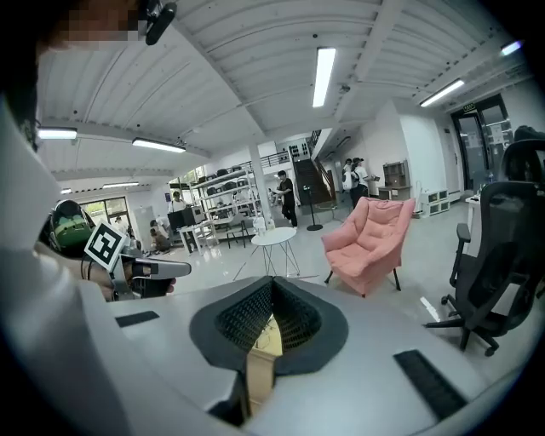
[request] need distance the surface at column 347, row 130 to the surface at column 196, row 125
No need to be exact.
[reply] Close to 4.6 m.
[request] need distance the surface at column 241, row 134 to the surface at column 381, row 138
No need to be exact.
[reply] Close to 3.9 m.
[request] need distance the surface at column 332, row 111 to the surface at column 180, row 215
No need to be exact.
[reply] Close to 4.8 m.
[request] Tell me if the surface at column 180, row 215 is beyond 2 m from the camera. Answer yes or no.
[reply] Yes.
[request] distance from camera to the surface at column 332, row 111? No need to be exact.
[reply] Roughly 2.6 m from the viewpoint.
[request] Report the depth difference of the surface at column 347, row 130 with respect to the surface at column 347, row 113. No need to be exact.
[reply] The gap is 1.1 m.
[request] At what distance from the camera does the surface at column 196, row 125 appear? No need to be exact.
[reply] It's 2.2 m away.
